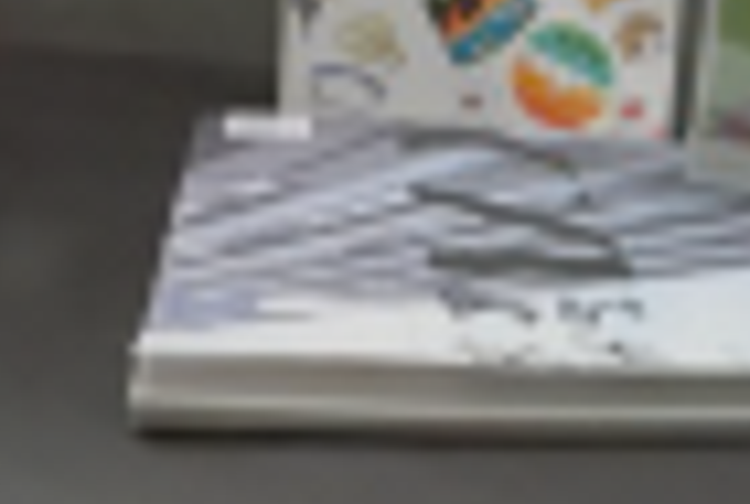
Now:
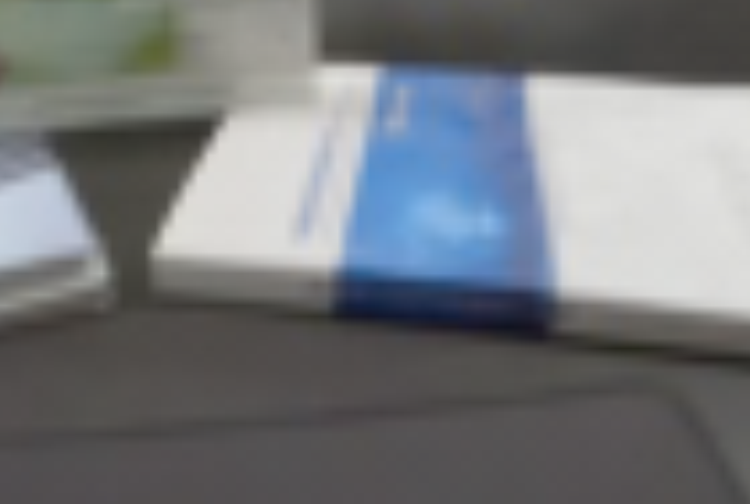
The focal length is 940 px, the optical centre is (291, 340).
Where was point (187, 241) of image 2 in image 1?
out of view
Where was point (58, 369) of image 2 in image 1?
out of view
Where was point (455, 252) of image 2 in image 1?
out of view
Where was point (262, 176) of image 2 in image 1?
out of view
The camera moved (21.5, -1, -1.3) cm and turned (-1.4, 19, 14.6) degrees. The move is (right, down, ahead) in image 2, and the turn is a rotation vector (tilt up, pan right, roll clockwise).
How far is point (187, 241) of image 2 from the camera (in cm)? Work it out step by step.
Same point in image 1: out of view, so can't triangulate
Estimated depth ≈ 37.0 cm
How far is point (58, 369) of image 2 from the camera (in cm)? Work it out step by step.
Same point in image 1: out of view, so can't triangulate
Estimated depth ≈ 34.1 cm
